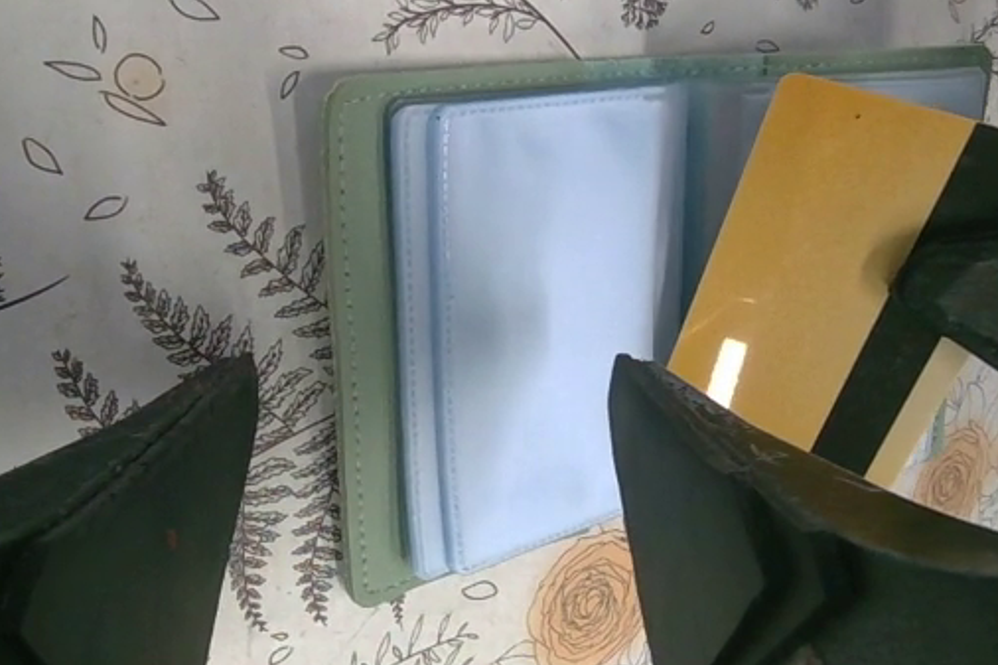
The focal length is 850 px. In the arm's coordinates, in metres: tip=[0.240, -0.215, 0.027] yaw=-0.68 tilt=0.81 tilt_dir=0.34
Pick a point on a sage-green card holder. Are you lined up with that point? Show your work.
Sage-green card holder: pixel (939, 75)
Going straight down, the gripper lands at: (413, 366)
Offset right in the image ≈ 0.114 m
Offset up in the image ≈ 0.053 m
Image right, in the arm's axes = (cos(yaw), sin(yaw)) = (cos(-0.68), sin(-0.68)) = (0.778, -0.629)
Image up, in the arm's axes = (-sin(yaw), cos(yaw)) = (0.629, 0.778)
Move = offset right × image right + offset up × image up = 0.114 × (0.778, -0.629) + 0.053 × (0.629, 0.778) = (0.122, -0.030) m
Target = tip + move = (0.240, -0.215) + (0.122, -0.030) = (0.362, -0.245) m
Length of the move = √(0.122² + (-0.030)²) = 0.126 m
Lined up (within 0.02 m)? 0.126 ≥ 0.02, so no
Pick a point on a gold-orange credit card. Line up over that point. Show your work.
Gold-orange credit card: pixel (876, 174)
Going straight down, the gripper lands at: (413, 366)
Offset right in the image ≈ 0.078 m
Offset up in the image ≈ 0.036 m
Image right, in the arm's axes = (cos(yaw), sin(yaw)) = (cos(-0.68), sin(-0.68)) = (0.778, -0.629)
Image up, in the arm's axes = (-sin(yaw), cos(yaw)) = (0.629, 0.778)
Move = offset right × image right + offset up × image up = 0.078 × (0.778, -0.629) + 0.036 × (0.629, 0.778) = (0.083, -0.021) m
Target = tip + move = (0.240, -0.215) + (0.083, -0.021) = (0.323, -0.236) m
Length of the move = √(0.083² + (-0.021)²) = 0.086 m
Lined up before the move (within 0.02 m)? 0.086 ≥ 0.02, so no
